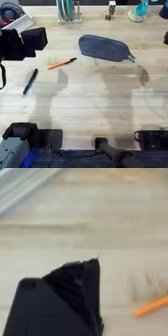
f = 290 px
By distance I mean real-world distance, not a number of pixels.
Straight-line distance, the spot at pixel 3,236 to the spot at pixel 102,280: 18 cm.
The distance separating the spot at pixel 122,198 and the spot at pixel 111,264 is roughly 13 cm.
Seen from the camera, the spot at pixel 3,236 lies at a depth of 49 cm.
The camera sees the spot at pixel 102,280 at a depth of 45 cm.
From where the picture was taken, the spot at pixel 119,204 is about 51 cm away.
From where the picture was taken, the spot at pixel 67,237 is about 49 cm away.
